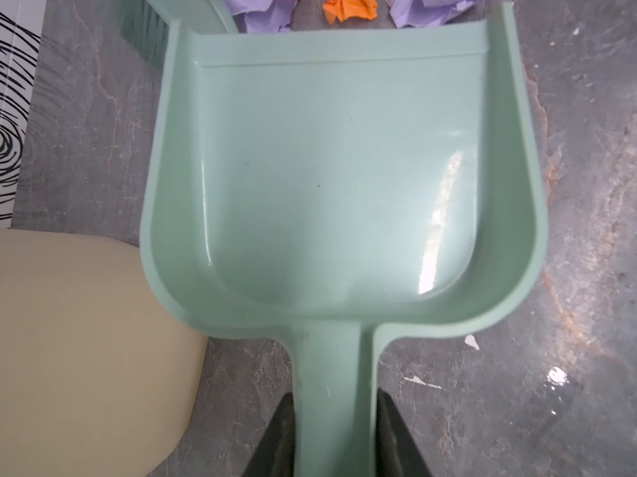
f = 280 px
- Camera-to-mint-green dustpan located at (342, 163) range (m)? Digits only.
= 0.119
- Can you tell how far the spot at (52, 290) is from the camera (m)? Digits only.
= 0.173
- Could you work out the distance between the spot at (52, 290) and the mint-green dustpan located at (342, 163) (m)? Digits only.
= 0.181
- What is the distance between the camera and the spot at (472, 47) (m)? Digits only.
= 0.111
